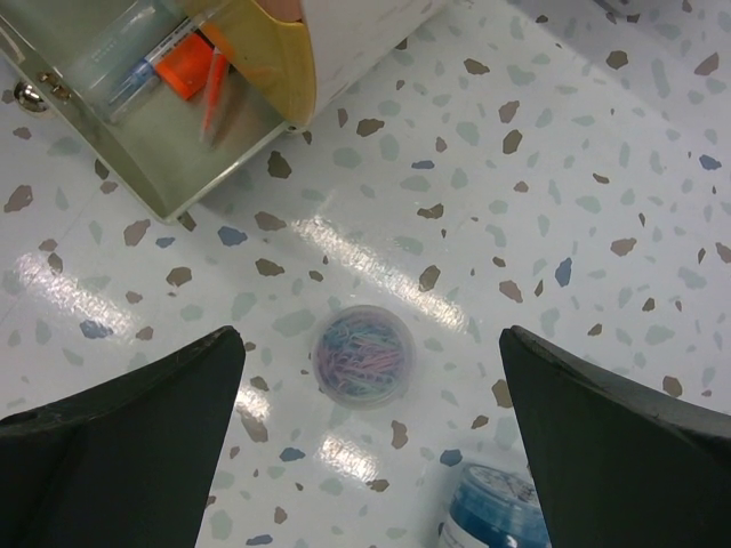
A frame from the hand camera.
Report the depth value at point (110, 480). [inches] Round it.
3 in
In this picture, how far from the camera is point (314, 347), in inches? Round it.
12 in
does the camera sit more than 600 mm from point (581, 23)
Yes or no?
No
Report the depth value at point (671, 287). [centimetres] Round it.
34 cm
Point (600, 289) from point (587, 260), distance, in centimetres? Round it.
2 cm
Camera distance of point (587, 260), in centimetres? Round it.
33 cm
